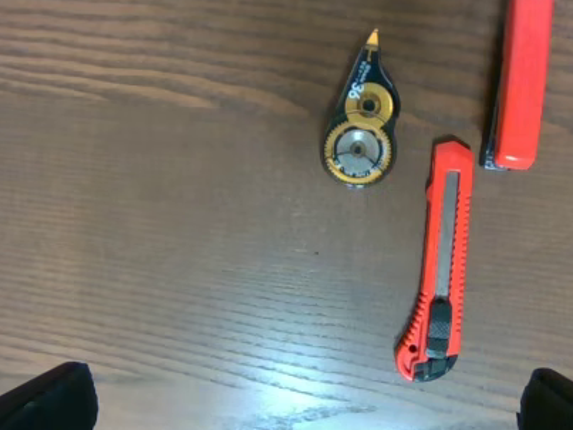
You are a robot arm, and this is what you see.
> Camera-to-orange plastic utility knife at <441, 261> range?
About 11.0 inches.
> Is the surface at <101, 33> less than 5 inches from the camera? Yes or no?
No.
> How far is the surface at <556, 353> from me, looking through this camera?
About 10.9 inches.
